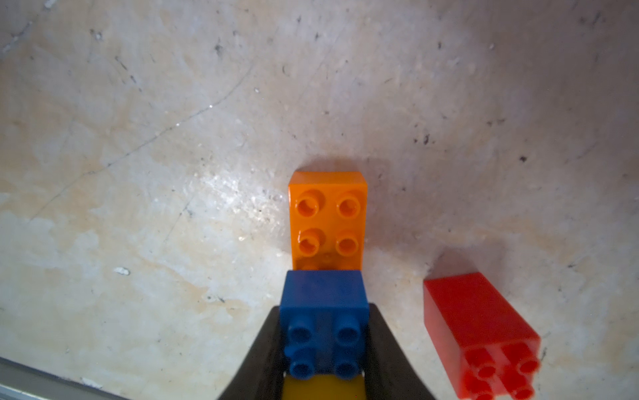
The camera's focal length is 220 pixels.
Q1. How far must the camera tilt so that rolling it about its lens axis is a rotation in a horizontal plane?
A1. 22°

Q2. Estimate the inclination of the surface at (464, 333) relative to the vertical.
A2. 4°

